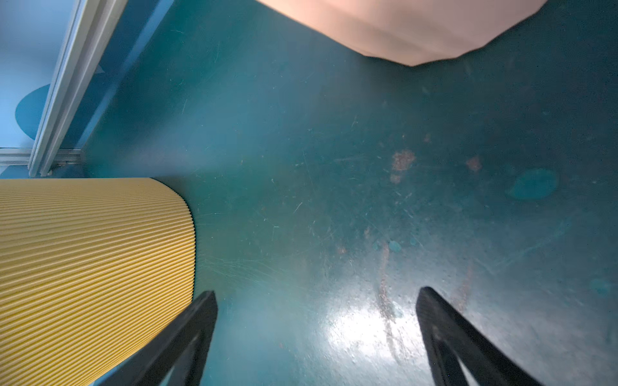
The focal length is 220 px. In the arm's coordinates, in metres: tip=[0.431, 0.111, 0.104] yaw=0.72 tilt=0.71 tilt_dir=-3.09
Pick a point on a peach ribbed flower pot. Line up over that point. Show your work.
Peach ribbed flower pot: pixel (401, 26)
Spot straight below the gripper: (373, 240)
Gap right in the picture ≈ 0.035 m
Gap up in the picture ≈ 0.100 m
Picture right, in the arm's axes = (cos(yaw), sin(yaw)) = (cos(0.72), sin(0.72)) = (0.752, 0.659)
Picture up, in the arm's axes = (-sin(yaw), cos(yaw)) = (-0.659, 0.752)
Move = gap right * picture right + gap up * picture up = 0.035 * (0.752, 0.659) + 0.100 * (-0.659, 0.752) = (-0.040, 0.098) m
New position = tip + move = (0.431, 0.111) + (-0.040, 0.098) = (0.391, 0.209) m
Length of the move = sqrt((-0.040)^2 + 0.098^2) = 0.106 m
Lined up before moving (within 0.02 m)? 0.106 >= 0.02, so no
